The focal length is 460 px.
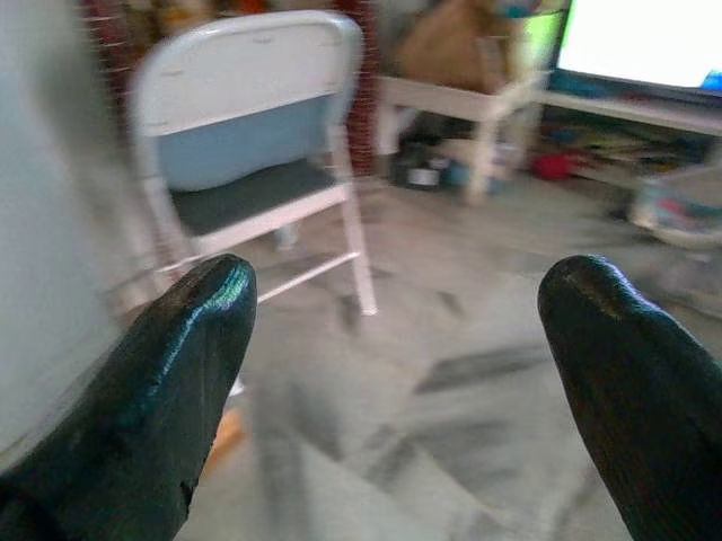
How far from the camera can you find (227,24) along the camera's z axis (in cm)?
66.8

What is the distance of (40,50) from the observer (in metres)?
0.875

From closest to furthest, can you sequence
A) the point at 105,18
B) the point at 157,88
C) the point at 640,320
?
the point at 640,320, the point at 157,88, the point at 105,18

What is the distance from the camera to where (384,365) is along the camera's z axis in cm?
107.7

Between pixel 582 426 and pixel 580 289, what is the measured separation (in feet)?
0.091

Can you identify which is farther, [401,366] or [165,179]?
[401,366]

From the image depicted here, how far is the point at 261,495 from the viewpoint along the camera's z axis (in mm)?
849

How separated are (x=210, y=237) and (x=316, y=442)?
1.501 feet

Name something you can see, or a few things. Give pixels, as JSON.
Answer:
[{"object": "bright screen", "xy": [643, 46]}]

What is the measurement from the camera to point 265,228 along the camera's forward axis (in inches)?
35.76

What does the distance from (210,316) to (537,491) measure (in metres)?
0.939

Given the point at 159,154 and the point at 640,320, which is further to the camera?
the point at 159,154

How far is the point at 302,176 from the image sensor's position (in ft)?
3.281

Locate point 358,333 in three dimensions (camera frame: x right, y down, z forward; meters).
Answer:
(-0.008, 0.169, 1.164)

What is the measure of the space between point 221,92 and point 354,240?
0.479 m

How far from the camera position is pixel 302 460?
89.5cm

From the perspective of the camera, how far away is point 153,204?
807 mm

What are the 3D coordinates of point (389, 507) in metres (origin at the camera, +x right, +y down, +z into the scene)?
(0.052, 0.439, 0.829)
